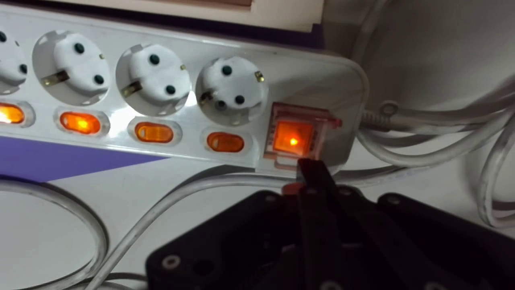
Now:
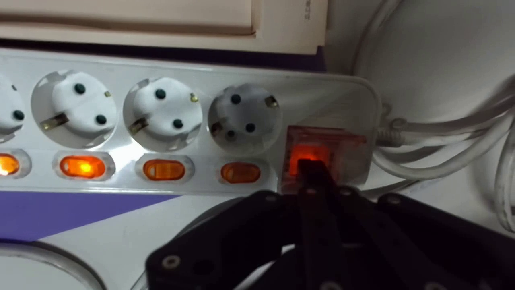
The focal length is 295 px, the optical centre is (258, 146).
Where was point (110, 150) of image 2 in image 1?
[105, 109]
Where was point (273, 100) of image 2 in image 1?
[261, 75]
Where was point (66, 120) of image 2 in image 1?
[67, 77]
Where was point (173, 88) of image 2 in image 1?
[166, 55]
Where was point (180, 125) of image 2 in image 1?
[172, 91]
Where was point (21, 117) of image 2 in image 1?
[25, 71]
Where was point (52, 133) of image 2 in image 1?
[52, 89]
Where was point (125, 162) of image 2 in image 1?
[118, 122]
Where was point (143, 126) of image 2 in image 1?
[136, 89]
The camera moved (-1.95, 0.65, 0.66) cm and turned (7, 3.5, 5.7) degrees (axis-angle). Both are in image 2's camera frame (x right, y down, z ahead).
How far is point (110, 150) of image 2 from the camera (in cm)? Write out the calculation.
Match in image 1: (105, 109)
Lens distortion: small
Corrected for the turn = (105, 109) rotated by (-7, -3.5, -5.7) degrees = (81, 161)
Shift in x = 81 - 110 = -29 px
Pixels from centre = 81 - 258 = -177 px
Depth = (focal length * move right - pixels from centre * move ahead) / shift = (295 * (-1.95) - (-177) * 0.66) / (-29) = (-575.25 - (-116.82)) / (-29) = -458.43 / (-29) = 15.8 cm
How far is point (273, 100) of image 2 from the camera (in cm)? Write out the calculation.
Match in image 1: (261, 75)
Lens distortion: small
Corrected for the turn = (261, 75) rotated by (-7, -3.5, -5.7) degrees = (238, 113)
Shift in x = 238 - 273 = -35 px
Pixels from centre = 238 - 258 = -20 px
Depth = (focal length * move right - pixels from centre * move ahead) / shift = (295 * (-1.95) - (-20) * 0.66) / (-35) = (-575.25 - (-13.2)) / (-35) = -562.05 / (-35) = 16.1 cm
